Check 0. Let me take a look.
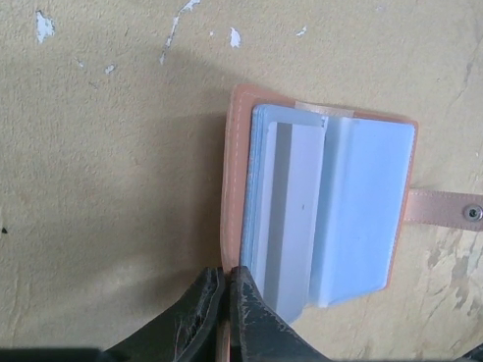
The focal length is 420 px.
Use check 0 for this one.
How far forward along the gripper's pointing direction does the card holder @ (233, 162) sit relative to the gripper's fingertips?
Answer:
Close to 3cm.
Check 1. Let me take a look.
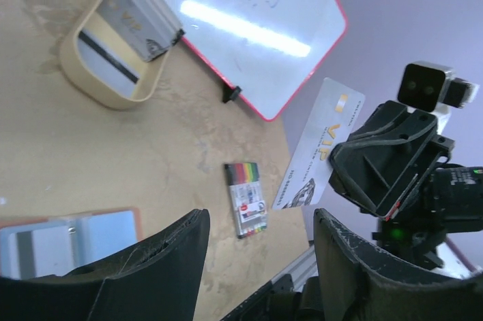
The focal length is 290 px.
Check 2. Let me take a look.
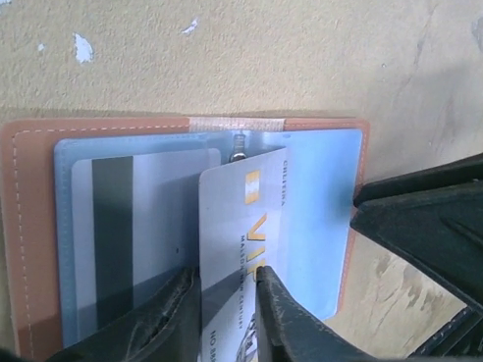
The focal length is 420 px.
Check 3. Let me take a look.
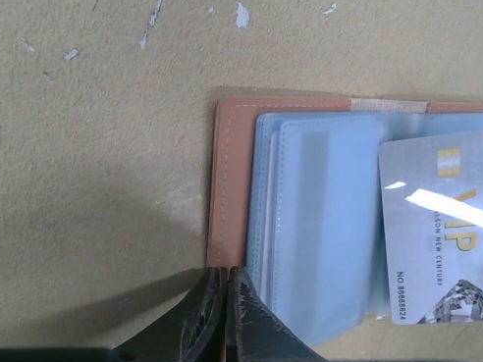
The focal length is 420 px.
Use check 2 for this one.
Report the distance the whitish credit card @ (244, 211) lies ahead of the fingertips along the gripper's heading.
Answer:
Roughly 2cm ahead of the tips.
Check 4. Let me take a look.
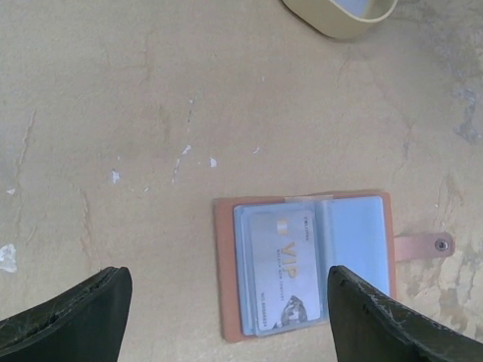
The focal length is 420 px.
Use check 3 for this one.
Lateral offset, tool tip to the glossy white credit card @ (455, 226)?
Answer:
9cm right, roughly.
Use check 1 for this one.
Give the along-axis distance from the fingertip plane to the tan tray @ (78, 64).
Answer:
Around 21cm to go.
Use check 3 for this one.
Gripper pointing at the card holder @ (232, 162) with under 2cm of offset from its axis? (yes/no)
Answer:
no
